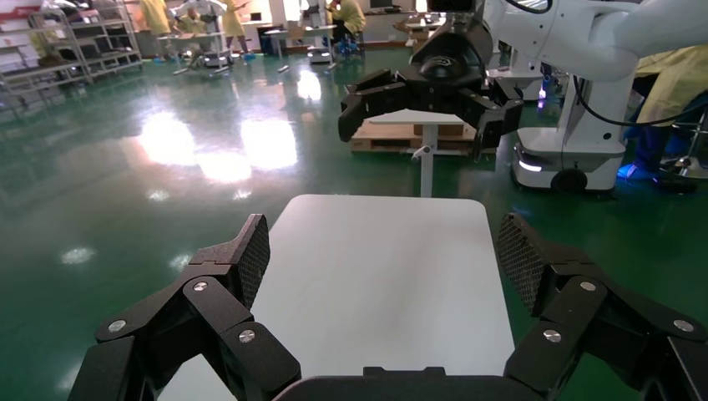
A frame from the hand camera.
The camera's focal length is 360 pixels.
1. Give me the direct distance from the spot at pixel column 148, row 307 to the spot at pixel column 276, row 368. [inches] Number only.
1.8
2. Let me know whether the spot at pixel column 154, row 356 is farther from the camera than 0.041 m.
Yes
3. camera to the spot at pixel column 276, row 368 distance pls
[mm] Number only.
78
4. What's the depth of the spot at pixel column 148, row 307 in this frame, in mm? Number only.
100
